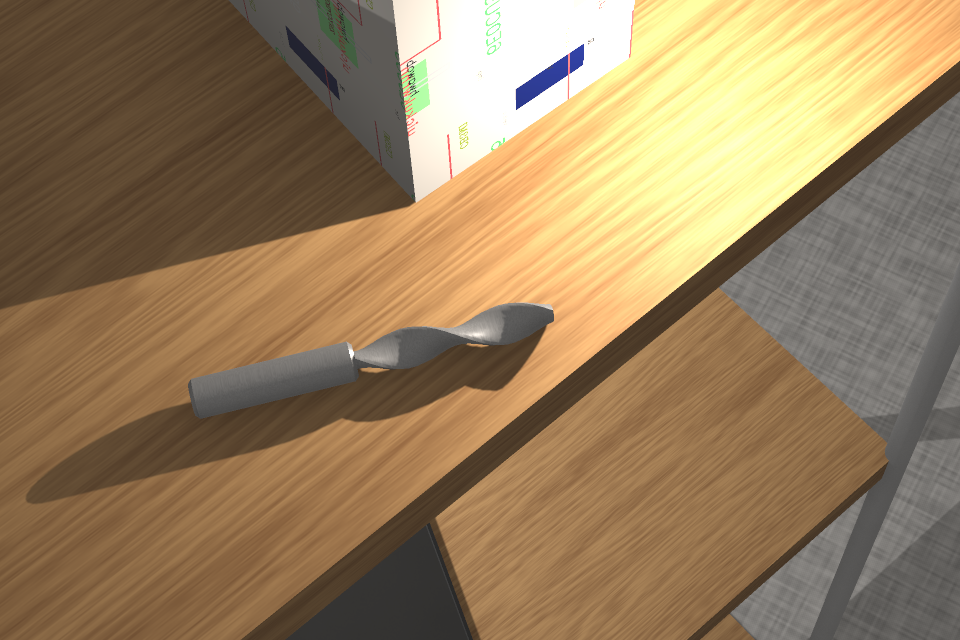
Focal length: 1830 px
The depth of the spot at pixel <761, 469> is 73.3 cm.
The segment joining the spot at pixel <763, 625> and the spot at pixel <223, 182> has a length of 68.5 cm.
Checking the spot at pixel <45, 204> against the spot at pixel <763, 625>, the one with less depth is the spot at pixel <45, 204>.
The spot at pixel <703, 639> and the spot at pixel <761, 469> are 31.5 cm apart.
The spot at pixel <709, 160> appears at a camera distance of 43.1 cm.
